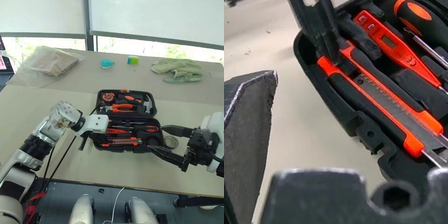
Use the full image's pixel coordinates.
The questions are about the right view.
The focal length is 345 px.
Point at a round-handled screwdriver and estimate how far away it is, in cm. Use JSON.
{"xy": [431, 32], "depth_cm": 29.7}
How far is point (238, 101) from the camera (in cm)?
7.2
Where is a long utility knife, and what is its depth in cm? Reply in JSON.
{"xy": [384, 106], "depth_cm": 25.2}
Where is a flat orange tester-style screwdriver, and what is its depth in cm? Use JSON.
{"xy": [390, 45], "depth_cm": 29.2}
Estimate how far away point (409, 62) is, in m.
0.28
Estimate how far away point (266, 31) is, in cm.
34.3
